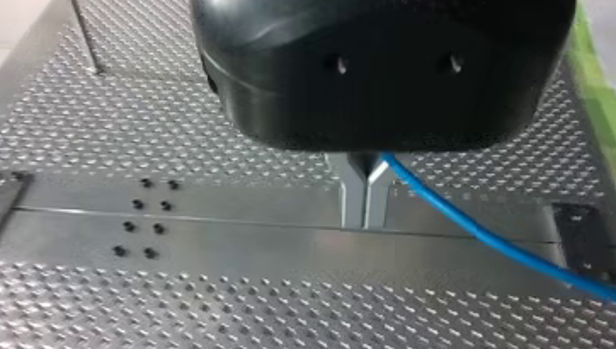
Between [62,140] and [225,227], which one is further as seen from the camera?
[62,140]

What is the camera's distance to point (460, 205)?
0.565m

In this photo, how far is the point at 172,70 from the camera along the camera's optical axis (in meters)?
0.720

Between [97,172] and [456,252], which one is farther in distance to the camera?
[97,172]

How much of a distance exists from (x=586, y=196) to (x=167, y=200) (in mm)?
465

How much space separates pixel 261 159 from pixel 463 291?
0.270 metres

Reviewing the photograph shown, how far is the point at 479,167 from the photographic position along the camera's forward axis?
601 millimetres

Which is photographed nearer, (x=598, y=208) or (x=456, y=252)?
(x=456, y=252)

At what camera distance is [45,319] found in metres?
0.475

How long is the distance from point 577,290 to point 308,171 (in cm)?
30.5

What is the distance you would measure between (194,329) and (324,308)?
0.389 ft

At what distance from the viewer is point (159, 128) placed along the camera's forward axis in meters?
0.642

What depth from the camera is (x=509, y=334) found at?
46.4cm

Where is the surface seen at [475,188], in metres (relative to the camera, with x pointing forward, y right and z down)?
(0.581, 0.190, 0.015)

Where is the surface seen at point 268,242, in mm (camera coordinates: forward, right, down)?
(530, -41, 70)

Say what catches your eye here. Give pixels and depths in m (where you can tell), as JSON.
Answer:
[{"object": "blue cable", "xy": [489, 232]}, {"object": "perforated table", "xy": [171, 123], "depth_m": 0.648}]

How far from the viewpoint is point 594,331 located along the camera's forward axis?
468 millimetres

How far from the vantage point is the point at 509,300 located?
1.599 feet
